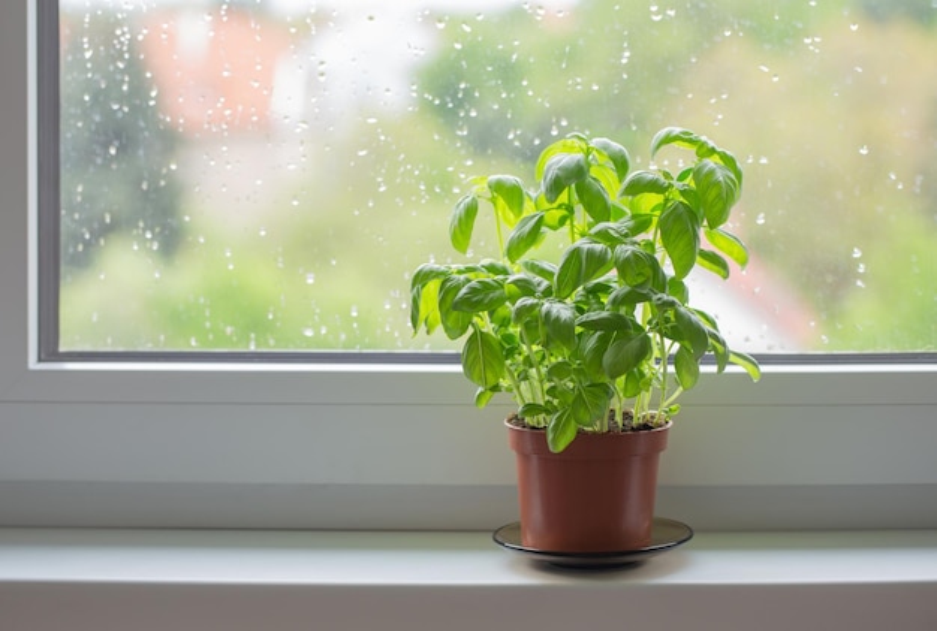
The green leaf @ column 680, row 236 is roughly 0.03 m across.
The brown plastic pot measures 0.10 m across.
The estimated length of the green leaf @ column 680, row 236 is 0.05 m.
